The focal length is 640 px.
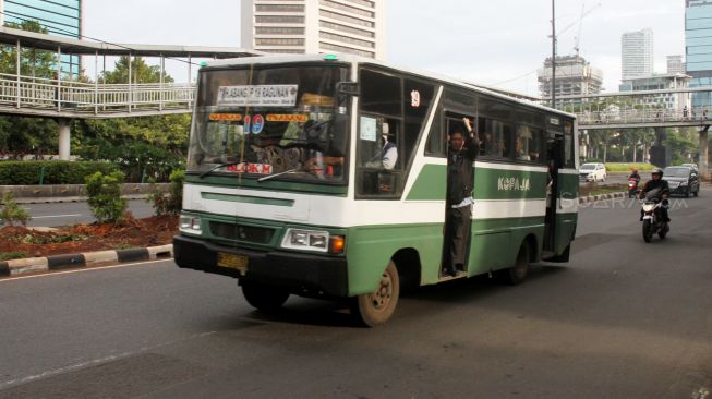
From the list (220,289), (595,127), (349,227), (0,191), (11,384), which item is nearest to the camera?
(11,384)

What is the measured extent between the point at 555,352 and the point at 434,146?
2.37 m

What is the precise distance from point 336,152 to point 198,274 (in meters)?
4.26

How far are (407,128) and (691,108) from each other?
56.4 metres

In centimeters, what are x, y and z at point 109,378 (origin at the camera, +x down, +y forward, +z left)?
(128, 457, 176)

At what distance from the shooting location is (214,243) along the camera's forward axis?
19.9ft

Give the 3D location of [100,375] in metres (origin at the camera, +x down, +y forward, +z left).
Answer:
(1.27, 4.63, 1.84)

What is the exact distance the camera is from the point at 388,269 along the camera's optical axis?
6320mm

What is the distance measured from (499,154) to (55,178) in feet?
67.3

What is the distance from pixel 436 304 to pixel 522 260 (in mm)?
2320

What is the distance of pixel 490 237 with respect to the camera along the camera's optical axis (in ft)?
26.1

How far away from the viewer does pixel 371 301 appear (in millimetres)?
6164

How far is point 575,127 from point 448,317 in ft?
17.4

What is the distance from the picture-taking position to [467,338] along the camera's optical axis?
6004mm

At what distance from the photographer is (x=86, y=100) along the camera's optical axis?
2909 centimetres

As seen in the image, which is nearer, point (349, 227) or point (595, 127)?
point (349, 227)

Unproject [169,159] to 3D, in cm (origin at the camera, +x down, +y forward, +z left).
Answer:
(-177, 2855, 830)

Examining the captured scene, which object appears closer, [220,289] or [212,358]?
[212,358]

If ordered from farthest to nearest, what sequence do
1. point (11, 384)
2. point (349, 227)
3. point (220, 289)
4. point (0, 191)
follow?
point (0, 191)
point (220, 289)
point (349, 227)
point (11, 384)

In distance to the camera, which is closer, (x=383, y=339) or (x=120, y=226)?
(x=383, y=339)

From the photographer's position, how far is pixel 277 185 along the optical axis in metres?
5.70

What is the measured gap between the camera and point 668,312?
24.0ft

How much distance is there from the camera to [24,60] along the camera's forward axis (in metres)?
36.5
